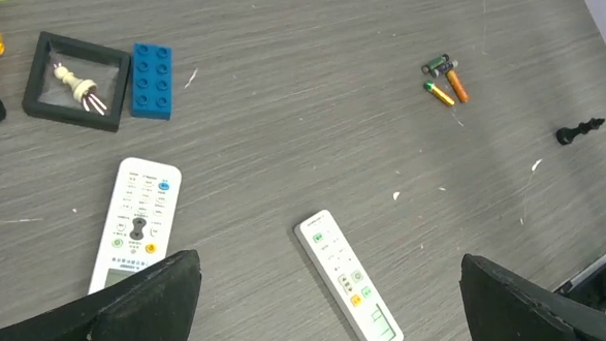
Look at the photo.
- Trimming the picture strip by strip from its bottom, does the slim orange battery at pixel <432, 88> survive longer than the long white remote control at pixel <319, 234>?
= yes
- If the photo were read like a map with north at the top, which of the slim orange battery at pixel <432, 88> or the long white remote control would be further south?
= the long white remote control
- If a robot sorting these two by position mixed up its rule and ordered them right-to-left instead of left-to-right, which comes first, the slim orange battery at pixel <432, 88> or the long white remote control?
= the slim orange battery
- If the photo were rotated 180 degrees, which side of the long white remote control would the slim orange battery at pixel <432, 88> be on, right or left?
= left
